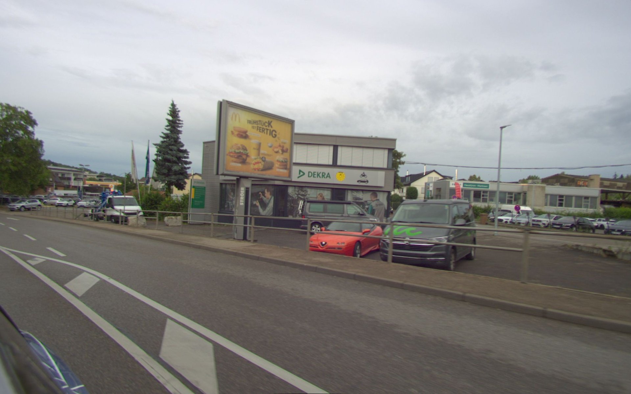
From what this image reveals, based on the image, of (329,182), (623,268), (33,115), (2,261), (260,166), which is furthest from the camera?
(33,115)

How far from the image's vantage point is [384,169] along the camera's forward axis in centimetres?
2228

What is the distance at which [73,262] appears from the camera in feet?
26.3

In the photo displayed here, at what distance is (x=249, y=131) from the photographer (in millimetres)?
13527

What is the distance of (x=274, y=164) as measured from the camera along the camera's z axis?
14.6 metres

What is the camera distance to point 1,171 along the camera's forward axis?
157ft

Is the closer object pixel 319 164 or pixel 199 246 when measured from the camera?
pixel 199 246

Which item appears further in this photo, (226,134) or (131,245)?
(226,134)

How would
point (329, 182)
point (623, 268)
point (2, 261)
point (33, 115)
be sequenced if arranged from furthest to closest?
point (33, 115), point (329, 182), point (623, 268), point (2, 261)

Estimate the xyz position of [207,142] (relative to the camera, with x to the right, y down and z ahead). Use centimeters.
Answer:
(-901, -453, 2864)

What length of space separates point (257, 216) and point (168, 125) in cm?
2813

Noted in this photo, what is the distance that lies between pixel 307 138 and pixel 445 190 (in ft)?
149

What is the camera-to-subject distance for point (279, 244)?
15123 mm

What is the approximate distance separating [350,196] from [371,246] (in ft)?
35.5

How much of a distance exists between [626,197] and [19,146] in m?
104

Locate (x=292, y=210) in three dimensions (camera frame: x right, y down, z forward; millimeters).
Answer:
(-1236, 947, 22334)

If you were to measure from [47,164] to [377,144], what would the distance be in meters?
56.1

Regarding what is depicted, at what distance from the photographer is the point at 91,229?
59.5 feet

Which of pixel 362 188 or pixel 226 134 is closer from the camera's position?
pixel 226 134

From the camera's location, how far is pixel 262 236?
17759 millimetres

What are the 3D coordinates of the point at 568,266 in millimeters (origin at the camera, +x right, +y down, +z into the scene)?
(7719, 2057, 9819)

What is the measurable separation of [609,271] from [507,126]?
11.7 metres

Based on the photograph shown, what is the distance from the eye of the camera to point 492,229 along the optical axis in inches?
232
